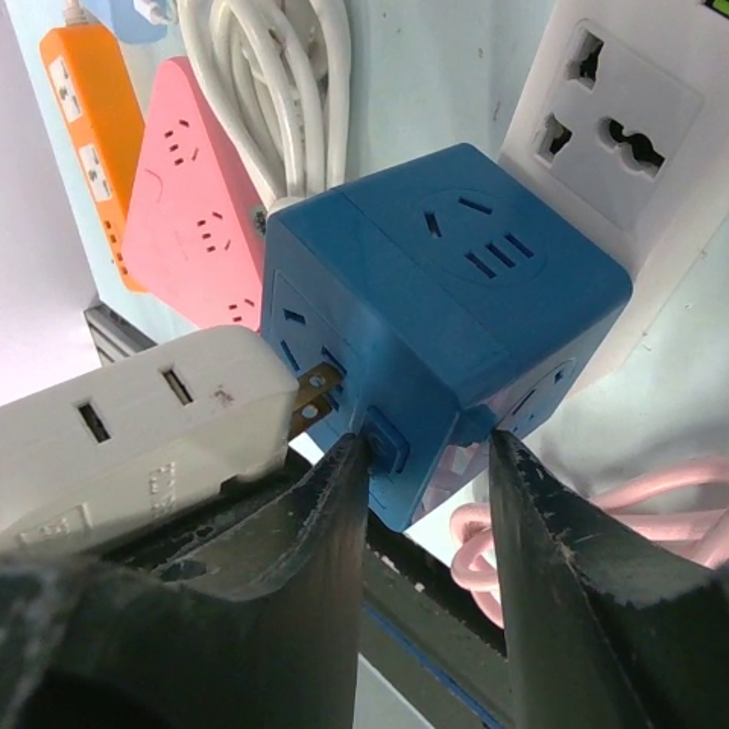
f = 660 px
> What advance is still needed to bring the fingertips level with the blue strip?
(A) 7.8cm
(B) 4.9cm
B
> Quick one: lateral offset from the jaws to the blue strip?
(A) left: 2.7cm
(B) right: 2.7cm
A
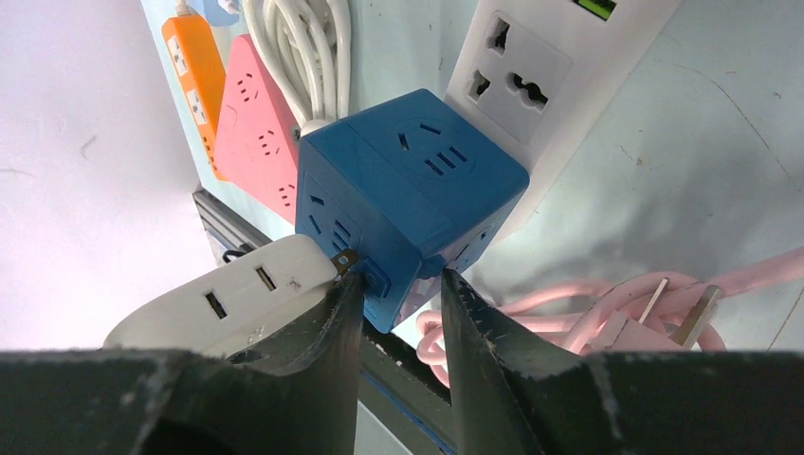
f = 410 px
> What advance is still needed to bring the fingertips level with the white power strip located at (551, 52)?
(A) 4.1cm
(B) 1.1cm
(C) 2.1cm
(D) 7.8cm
A
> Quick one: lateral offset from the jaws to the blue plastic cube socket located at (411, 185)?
right: 0.3cm
